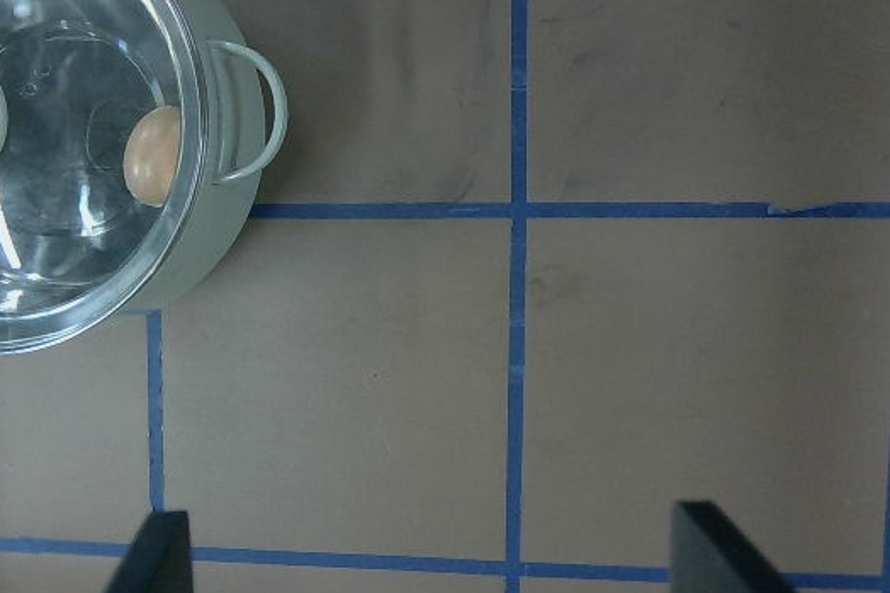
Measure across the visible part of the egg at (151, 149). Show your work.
Physical size ≈ 5.6 cm
Endpoints: (143, 202), (159, 107)
Size in the image = √((159 - 143)² + (202 - 107)²) = 96 px
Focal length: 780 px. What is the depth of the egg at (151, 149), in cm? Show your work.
Depth = focal length × physical size / size in the image = 780 × 5.6 / 96 = 45.5 cm
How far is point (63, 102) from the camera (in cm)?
48.4
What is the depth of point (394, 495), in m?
0.526
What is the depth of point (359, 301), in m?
0.519
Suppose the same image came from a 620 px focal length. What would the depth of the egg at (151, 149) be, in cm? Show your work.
Depth = focal length × physical size / size in the image = 620 × 5.6 / 96 = 36.2 cm
